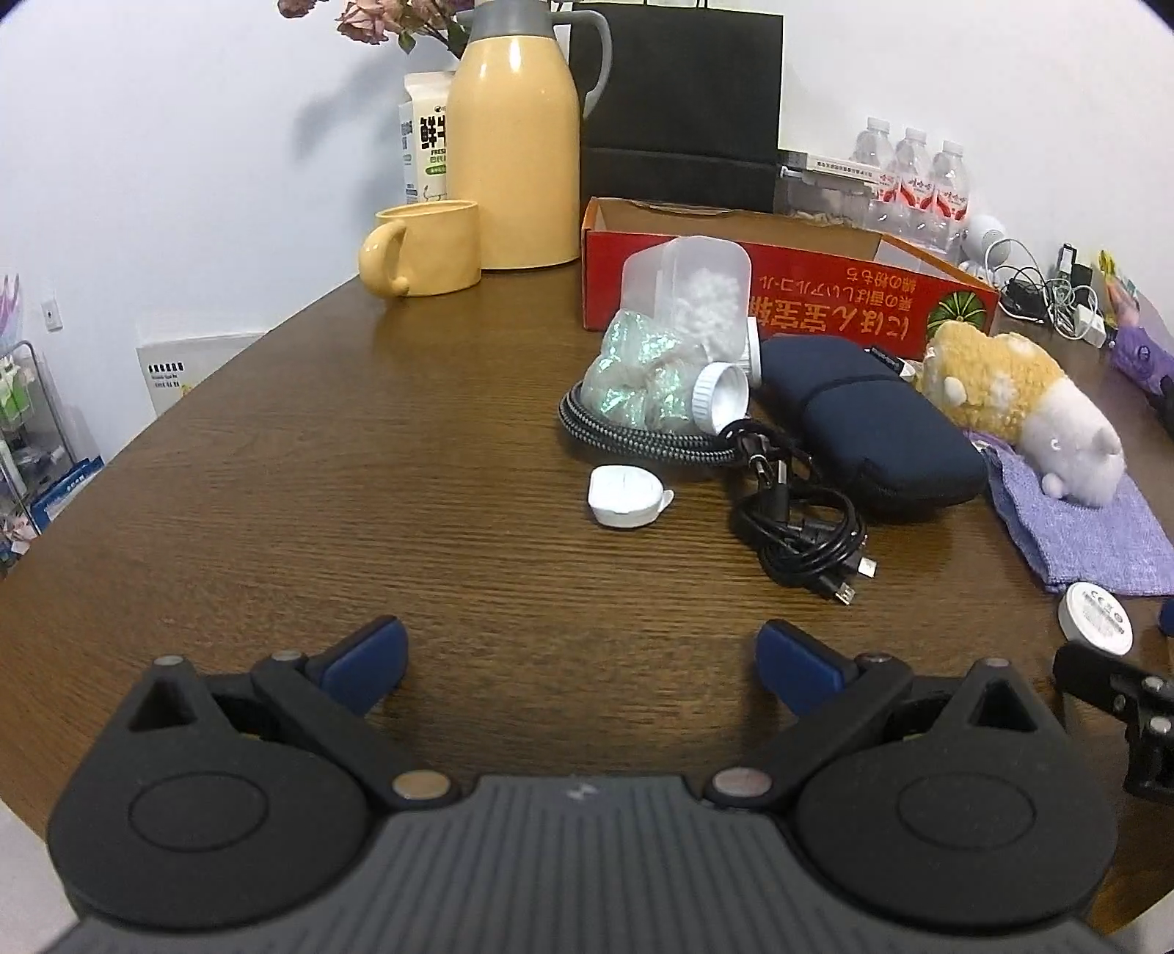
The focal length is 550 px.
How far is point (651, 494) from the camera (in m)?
0.20
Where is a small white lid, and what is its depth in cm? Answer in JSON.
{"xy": [723, 389], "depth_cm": 21.0}
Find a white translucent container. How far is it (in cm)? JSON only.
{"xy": [690, 282], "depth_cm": 25.1}
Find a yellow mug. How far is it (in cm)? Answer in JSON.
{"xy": [425, 246], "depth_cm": 42.6}
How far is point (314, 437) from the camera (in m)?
0.26
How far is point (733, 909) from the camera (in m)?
0.04
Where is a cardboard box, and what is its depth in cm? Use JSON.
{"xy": [862, 286], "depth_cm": 33.1}
